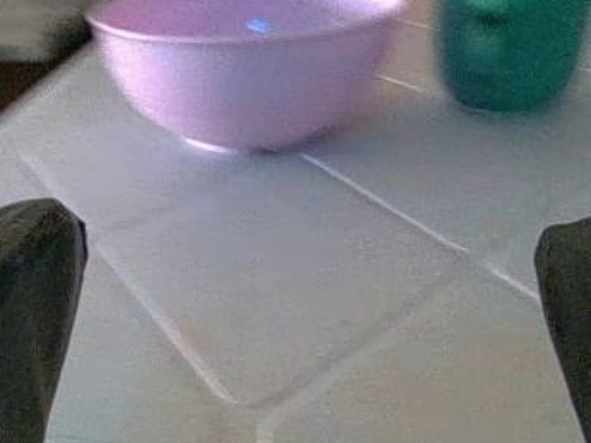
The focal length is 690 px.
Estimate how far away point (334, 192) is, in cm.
28.1
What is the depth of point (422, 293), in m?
0.22
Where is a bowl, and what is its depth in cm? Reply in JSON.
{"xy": [240, 62], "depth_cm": 26.0}
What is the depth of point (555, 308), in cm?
9.7
